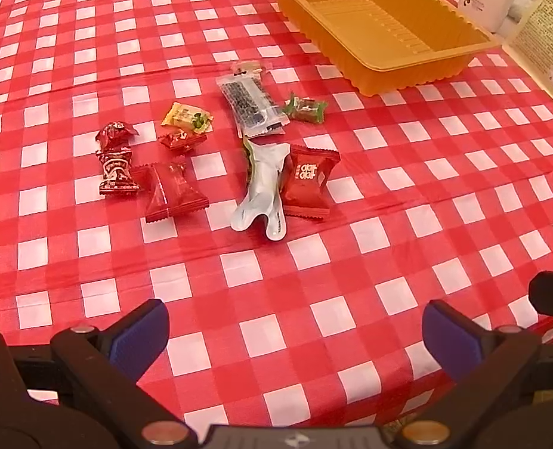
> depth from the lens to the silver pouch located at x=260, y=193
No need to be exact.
36 centimetres
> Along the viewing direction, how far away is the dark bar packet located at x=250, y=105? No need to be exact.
42 centimetres
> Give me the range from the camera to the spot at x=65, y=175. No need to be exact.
38 centimetres
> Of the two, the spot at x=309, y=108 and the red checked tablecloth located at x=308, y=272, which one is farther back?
the spot at x=309, y=108
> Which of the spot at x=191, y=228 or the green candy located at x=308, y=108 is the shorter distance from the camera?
the spot at x=191, y=228
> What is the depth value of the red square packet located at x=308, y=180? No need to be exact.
37 centimetres
